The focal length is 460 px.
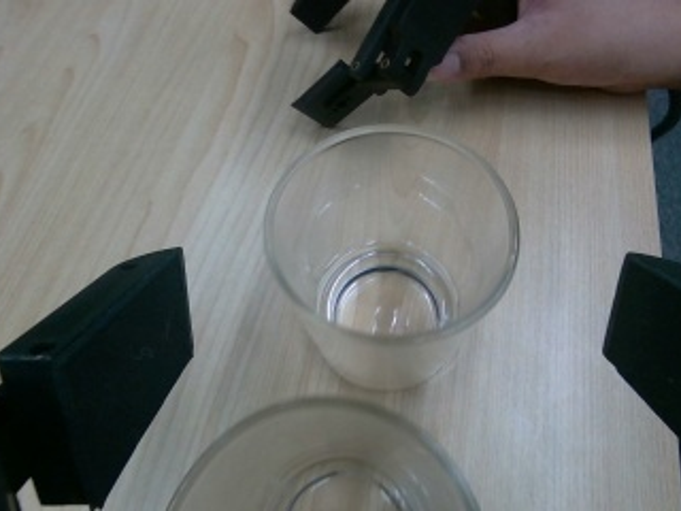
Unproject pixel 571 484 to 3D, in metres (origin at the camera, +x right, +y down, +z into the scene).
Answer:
(0.088, 0.088, 0.173)

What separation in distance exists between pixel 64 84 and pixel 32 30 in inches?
2.60

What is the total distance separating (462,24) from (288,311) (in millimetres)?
152

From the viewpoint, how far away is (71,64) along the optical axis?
0.300m

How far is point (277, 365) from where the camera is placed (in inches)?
7.97

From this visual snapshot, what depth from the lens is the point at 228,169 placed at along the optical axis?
0.830 ft

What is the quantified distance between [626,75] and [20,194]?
13.05 inches

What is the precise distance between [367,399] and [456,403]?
0.037m

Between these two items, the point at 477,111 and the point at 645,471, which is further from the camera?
the point at 477,111

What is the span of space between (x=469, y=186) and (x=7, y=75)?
30.9 cm

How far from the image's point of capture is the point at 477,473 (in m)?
0.177

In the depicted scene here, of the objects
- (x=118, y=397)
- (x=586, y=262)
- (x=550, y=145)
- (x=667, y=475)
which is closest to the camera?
(x=118, y=397)

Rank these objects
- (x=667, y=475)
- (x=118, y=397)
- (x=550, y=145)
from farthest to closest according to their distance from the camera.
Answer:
(x=550, y=145)
(x=667, y=475)
(x=118, y=397)

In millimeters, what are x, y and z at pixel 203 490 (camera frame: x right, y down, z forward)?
(-54, 92, 181)

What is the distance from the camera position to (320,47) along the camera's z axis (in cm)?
29.3

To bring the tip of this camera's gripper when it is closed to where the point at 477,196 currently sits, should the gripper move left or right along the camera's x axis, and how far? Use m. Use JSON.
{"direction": "right", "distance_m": 0.034}

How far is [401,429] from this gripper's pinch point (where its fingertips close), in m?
0.093

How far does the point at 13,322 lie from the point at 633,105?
34.2 centimetres

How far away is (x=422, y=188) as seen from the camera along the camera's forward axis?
0.177m

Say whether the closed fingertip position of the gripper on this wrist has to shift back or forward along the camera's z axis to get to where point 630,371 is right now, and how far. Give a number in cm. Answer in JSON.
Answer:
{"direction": "back", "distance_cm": 2.7}

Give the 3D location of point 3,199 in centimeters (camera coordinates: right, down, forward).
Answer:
(-18.4, -3.1, 25.4)

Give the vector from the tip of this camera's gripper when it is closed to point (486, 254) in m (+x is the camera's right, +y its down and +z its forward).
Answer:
(0.038, -0.007, 0.050)

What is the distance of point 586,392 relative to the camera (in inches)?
7.38

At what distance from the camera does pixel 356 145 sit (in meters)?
0.161

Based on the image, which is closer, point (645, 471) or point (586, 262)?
point (645, 471)

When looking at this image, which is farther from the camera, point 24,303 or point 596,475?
point 24,303

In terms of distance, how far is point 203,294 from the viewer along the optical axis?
220 mm
